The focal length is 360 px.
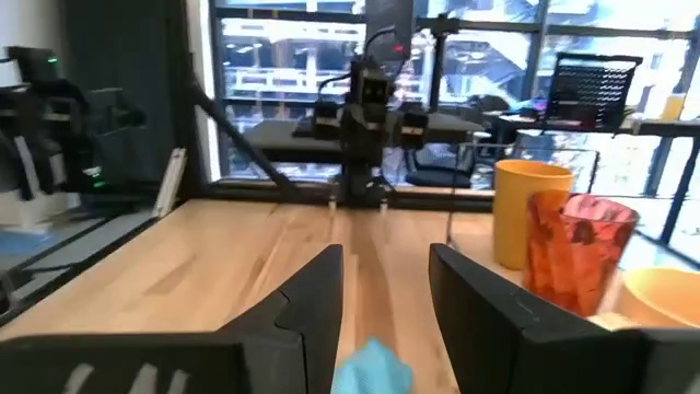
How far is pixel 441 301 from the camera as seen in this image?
0.094 meters

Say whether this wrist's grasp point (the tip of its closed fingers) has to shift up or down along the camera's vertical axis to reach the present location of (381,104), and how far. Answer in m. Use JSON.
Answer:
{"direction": "up", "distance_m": 0.175}

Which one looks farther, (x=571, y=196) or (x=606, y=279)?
(x=571, y=196)

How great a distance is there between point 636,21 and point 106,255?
5015mm

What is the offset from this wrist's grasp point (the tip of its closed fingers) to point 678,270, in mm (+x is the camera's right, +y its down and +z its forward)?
(224, 34, 147)

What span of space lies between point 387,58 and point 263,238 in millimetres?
908

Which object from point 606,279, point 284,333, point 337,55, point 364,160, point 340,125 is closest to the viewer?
point 284,333

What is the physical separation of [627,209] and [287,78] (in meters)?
4.034

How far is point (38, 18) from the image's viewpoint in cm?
255.4

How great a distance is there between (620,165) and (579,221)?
14.263 ft

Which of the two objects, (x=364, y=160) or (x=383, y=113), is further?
(x=364, y=160)

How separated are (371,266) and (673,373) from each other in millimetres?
502

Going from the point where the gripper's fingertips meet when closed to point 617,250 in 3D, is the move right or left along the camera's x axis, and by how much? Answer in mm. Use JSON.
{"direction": "right", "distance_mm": 212}

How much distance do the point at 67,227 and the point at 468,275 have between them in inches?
136.38

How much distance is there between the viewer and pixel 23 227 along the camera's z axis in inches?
103.68

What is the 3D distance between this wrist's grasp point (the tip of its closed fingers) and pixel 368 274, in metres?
0.410

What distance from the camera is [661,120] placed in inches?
96.96

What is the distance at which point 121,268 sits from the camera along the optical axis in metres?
0.484

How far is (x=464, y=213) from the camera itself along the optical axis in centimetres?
78.1

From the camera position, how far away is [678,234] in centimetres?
312.0

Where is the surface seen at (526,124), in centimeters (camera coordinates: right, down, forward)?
(115.9, -51.3, 243.0)

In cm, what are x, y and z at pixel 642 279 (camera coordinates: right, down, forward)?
(20.6, 5.9, 25.4)

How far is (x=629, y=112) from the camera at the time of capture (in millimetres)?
2367

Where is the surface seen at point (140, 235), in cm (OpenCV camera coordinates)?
(-36.3, 6.2, 58.8)

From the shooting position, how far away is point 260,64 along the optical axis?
12.913ft

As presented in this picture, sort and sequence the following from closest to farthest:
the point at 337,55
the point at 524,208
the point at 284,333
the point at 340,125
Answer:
the point at 284,333 → the point at 524,208 → the point at 340,125 → the point at 337,55

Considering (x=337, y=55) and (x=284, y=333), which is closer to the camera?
(x=284, y=333)
